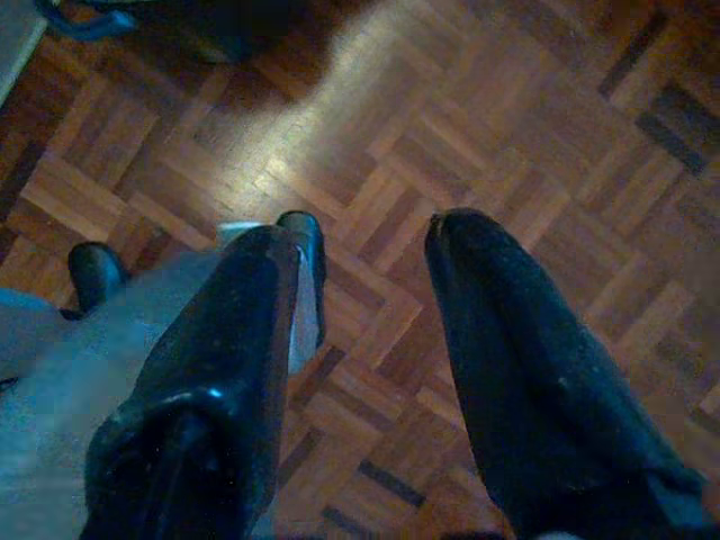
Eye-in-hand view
[request] Tell me how far into the scene the spot at pixel [691, 385] sits, measured from the camera. [cm] Number only.
[reply] 73.4
[request] Which one is more distant from the lens: the spot at pixel [666, 424] or the spot at pixel [304, 110]?
[reply] spot at pixel [666, 424]
[request] Of the two, the spot at pixel [578, 293] and the spot at pixel [116, 66], which is closest to the camera?
[reply] spot at pixel [116, 66]
[request] The spot at pixel [523, 42] is less than 40 centimeters from camera, true? (Y/N)
[reply] N
